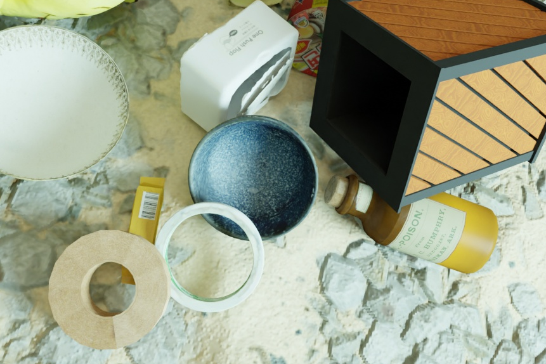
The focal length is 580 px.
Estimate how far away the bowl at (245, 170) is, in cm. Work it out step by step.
Edges: (188, 177), (318, 177)
Real size ≈ 11.8 cm
Size in pixels = 318 − 188 = 130 px
Depth = focal length × real size ÷ size in pixels = 580 × 11.8 ÷ 130 = 52.6 cm
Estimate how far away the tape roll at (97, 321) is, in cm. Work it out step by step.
Edges: (48, 291), (170, 291)
Real size ≈ 9.9 cm
Size in pixels = 170 − 48 = 122 px
Depth = focal length × real size ÷ size in pixels = 580 × 9.9 ÷ 122 = 47.1 cm
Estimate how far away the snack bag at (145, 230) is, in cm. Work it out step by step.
Edges: (152, 176), (133, 284)
Real size ≈ 9.7 cm
Size in pixels = √((152 − 133)² + (284 − 176)²) = 110 px
Depth = focal length × real size ÷ size in pixels = 580 × 9.7 ÷ 110 = 51.1 cm
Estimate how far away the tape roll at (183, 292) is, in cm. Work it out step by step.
Edges: (209, 202), (209, 312)
Real size ≈ 9.5 cm
Size in pixels = 312 − 202 = 110 px
Depth = focal length × real size ÷ size in pixels = 580 × 9.5 ÷ 110 = 50.1 cm
